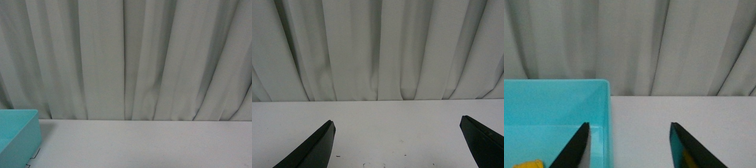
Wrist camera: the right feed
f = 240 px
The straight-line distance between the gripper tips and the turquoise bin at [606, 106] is 26.8 centimeters.
